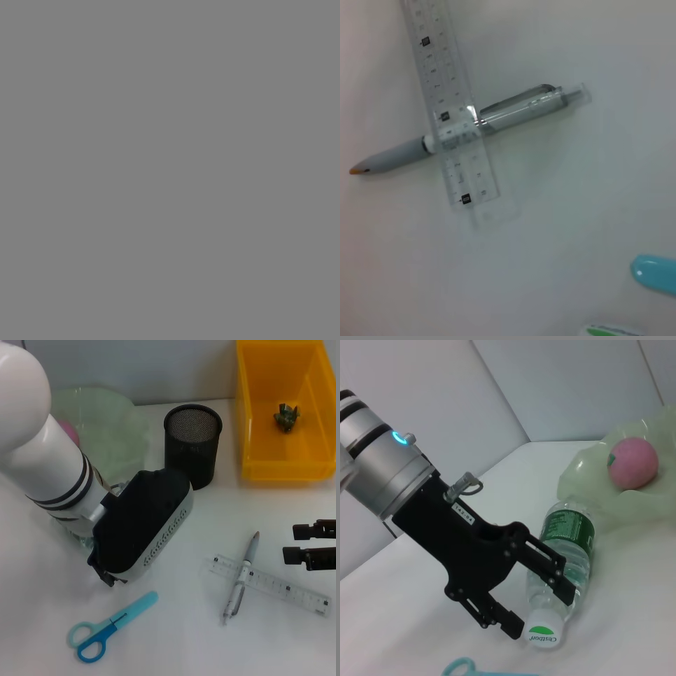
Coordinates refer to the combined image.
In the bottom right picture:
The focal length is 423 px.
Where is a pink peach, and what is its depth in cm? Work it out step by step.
Position in the image: (633, 462)
Edges: (607, 464), (659, 462)
Size in pixels = √((659 - 607)² + (464 - 462)²) = 52 px
Physical size ≈ 6.3 cm
Depth = focal length × physical size / size in pixels = 423 × 6.3 / 52 = 51.2 cm
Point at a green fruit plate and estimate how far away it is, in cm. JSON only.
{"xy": [644, 505], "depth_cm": 43.7}
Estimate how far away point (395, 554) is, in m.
0.783
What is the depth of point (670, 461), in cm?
54.8
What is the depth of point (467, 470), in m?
0.935
